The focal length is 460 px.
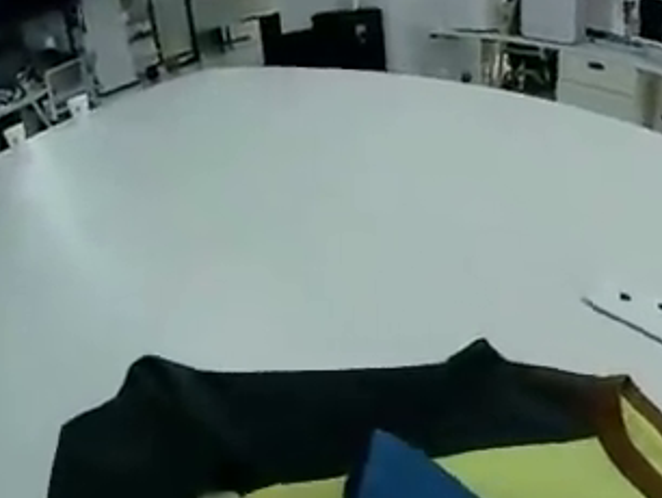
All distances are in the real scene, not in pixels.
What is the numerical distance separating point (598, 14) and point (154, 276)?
14.447 feet

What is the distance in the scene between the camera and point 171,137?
814mm

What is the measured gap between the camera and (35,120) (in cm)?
389.5

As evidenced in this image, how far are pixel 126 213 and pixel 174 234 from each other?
0.403 ft

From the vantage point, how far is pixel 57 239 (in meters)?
0.51

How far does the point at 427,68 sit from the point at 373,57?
38.4cm

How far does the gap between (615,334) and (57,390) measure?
1.337 ft

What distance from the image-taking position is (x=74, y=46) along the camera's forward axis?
489.9 cm

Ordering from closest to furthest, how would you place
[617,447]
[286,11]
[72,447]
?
[617,447], [72,447], [286,11]

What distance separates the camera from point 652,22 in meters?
3.71

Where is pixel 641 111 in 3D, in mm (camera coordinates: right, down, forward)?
(1480, -735, 1777)

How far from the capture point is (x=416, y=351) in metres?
0.28

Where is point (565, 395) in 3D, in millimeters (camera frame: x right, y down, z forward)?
(137, 81, 230)

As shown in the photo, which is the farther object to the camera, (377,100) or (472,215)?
(377,100)

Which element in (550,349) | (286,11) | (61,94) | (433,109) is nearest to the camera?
(550,349)

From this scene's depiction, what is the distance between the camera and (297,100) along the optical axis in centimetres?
92.0

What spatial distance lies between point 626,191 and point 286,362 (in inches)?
17.60

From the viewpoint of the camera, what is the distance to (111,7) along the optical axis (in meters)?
5.07

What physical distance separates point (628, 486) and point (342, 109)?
75.6cm

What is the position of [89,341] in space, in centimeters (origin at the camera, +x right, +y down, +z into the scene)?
(-19.5, 6.8, 32.5)

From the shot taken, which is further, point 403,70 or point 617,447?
point 403,70

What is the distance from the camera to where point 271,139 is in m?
0.70

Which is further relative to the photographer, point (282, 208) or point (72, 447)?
point (282, 208)
